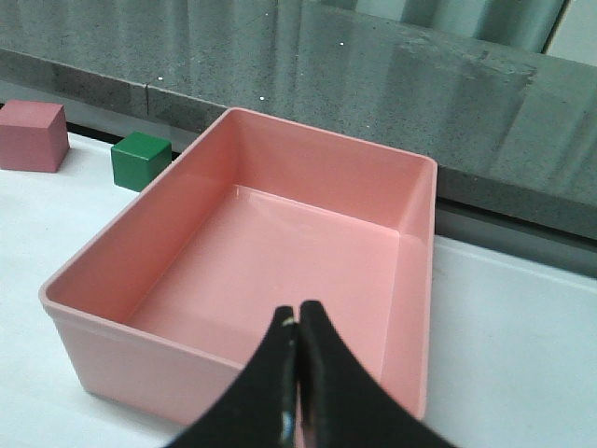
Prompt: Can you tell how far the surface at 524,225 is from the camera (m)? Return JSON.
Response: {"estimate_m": 0.530}

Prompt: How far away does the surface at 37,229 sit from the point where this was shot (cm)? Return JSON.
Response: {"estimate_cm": 46.7}

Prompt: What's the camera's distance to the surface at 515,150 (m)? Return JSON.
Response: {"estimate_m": 0.567}

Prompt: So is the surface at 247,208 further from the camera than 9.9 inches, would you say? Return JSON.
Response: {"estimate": true}

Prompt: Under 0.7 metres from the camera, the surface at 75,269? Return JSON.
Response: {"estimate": true}

